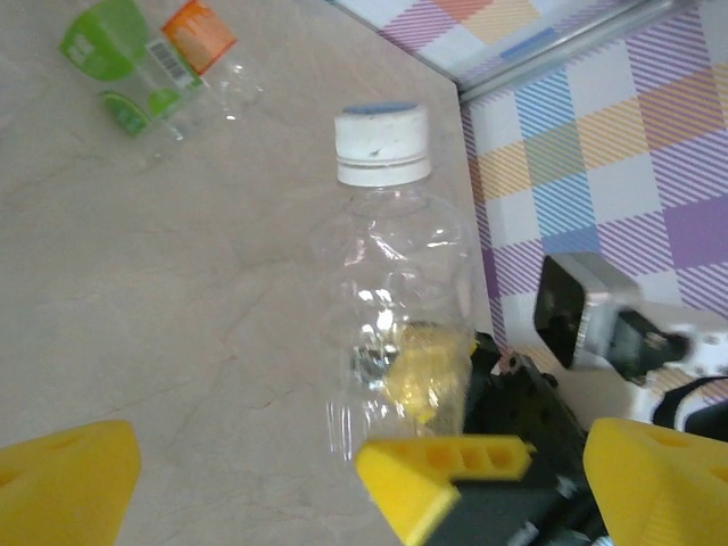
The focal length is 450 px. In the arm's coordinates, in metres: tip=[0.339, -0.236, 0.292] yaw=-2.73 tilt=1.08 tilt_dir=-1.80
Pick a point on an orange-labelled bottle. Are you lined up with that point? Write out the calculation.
Orange-labelled bottle: pixel (197, 34)
Going straight down, the gripper lands at: (22, 432)
Offset right in the image ≈ 0.039 m
Offset up in the image ≈ 0.287 m
Image right, in the arm's axes = (cos(yaw), sin(yaw)) = (cos(-2.73), sin(-2.73)) = (-0.916, -0.400)
Image up, in the arm's axes = (-sin(yaw), cos(yaw)) = (0.400, -0.916)
Move = offset right · image right + offset up · image up = 0.039 · (-0.916, -0.400) + 0.287 · (0.400, -0.916) = (0.079, -0.278) m
Target = tip + move = (0.339, -0.236) + (0.079, -0.278) = (0.418, -0.514) m
Length of the move = √(0.079² + (-0.278)²) = 0.289 m
Lined up (within 0.02 m)? 0.289 ≥ 0.02, so no
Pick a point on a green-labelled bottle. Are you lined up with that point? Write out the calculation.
Green-labelled bottle: pixel (108, 57)
Going straight down, the gripper lands at: (22, 432)
Offset right in the image ≈ -0.013 m (measured parallel to the ground, though from here the point appears right of the landing spot)
Offset up in the image ≈ 0.234 m
Image right, in the arm's axes = (cos(yaw), sin(yaw)) = (cos(-2.73), sin(-2.73)) = (-0.916, -0.400)
Image up, in the arm's axes = (-sin(yaw), cos(yaw)) = (0.400, -0.916)
Move = offset right · image right + offset up · image up = -0.013 · (-0.916, -0.400) + 0.234 · (0.400, -0.916) = (0.106, -0.209) m
Target = tip + move = (0.339, -0.236) + (0.106, -0.209) = (0.445, -0.445) m
Length of the move = √(0.106² + (-0.209)²) = 0.234 m
Lined up (within 0.02 m)? 0.234 ≥ 0.02, so no
